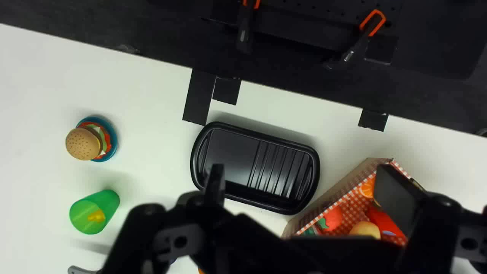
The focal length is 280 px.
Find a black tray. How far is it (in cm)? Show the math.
Pixel: (271, 164)
Opposite edges: (192, 150), (316, 186)
Span in pixels = √((316 - 192)² + (186 - 150)²) = 129 px
Real span ≈ 25.9 cm
Distance from the camera = focal length · real span / span in pixels = 280 · 25.9 / 129 = 56.2 cm
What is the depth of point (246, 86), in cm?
55.1
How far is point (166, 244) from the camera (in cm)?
11.0
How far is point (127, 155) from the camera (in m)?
0.618
